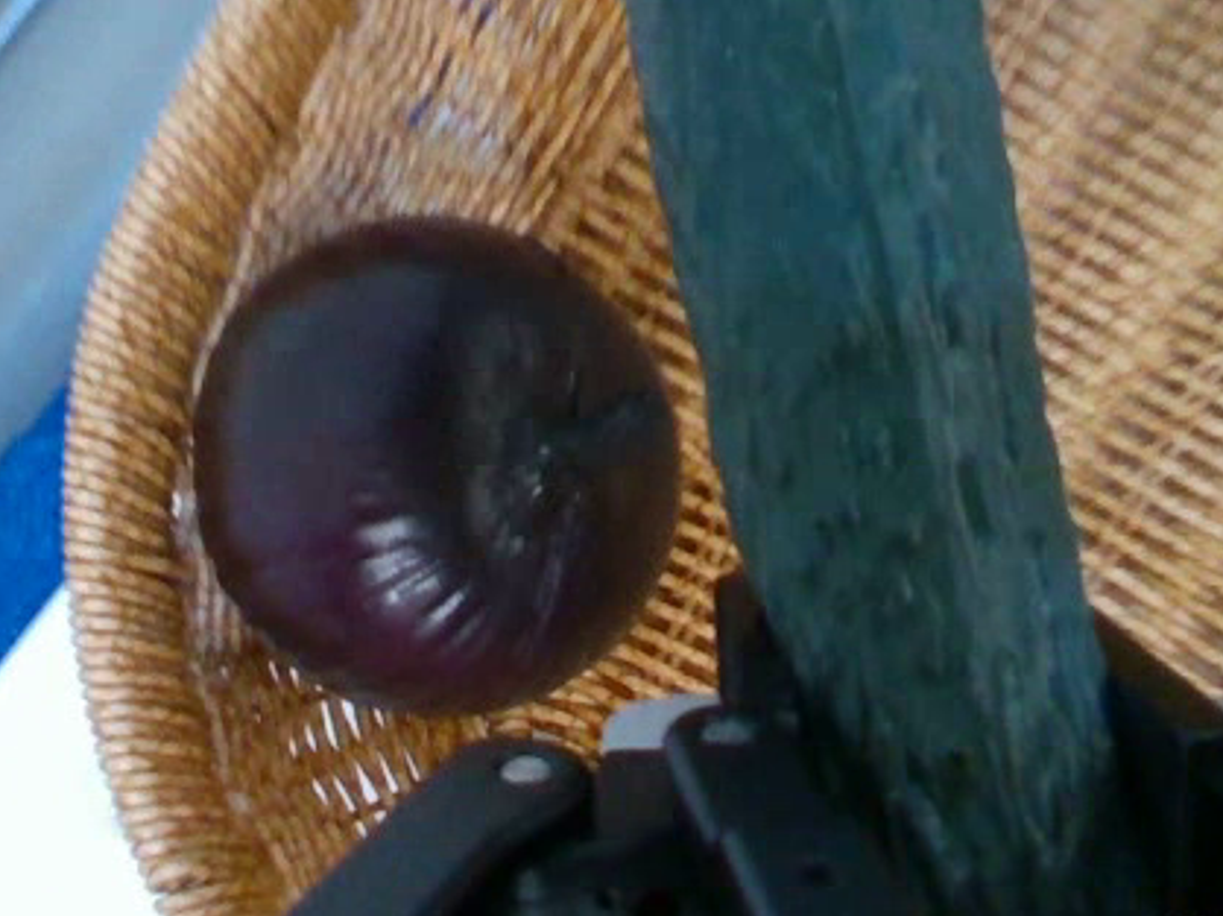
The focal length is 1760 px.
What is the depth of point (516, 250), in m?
0.281
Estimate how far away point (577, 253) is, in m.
0.332
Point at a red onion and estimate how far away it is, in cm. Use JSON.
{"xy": [437, 463], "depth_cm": 26.2}
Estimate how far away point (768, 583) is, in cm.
15.1
